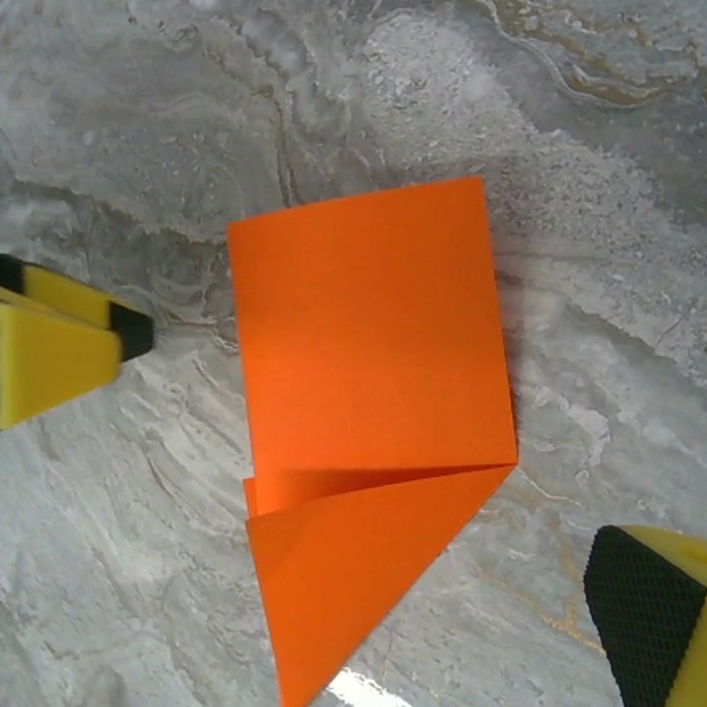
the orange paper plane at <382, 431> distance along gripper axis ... 11.1 centimeters.
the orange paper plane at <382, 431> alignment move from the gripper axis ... 3.4 centimeters to the right, 5.4 centimeters down.
